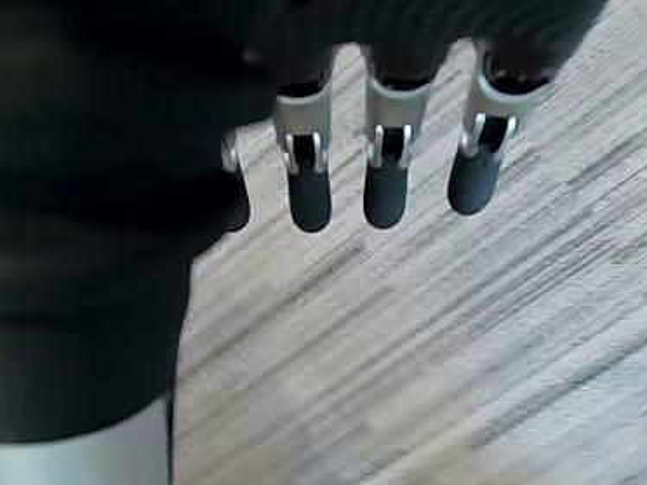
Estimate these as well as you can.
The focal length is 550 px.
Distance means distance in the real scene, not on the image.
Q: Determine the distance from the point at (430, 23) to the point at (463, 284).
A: 564 mm
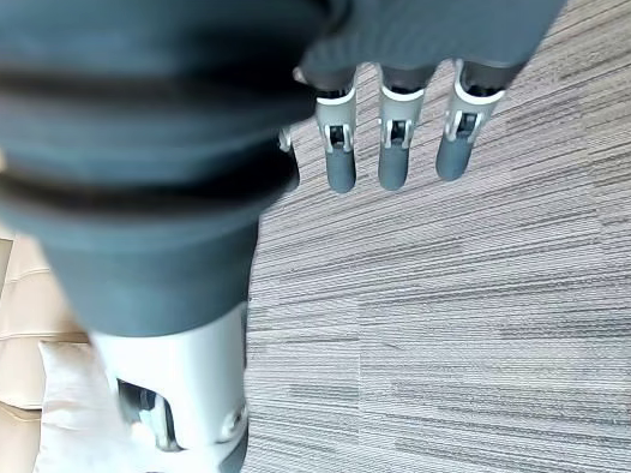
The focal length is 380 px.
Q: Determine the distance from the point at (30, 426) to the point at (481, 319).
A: 1210 mm
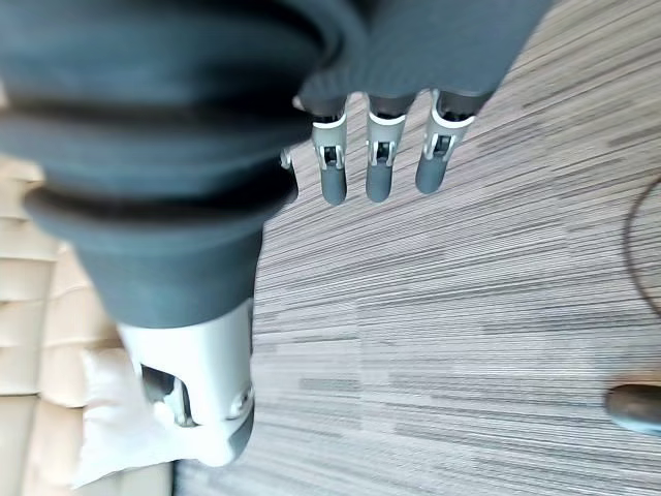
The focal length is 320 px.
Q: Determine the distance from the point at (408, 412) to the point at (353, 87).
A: 760 mm
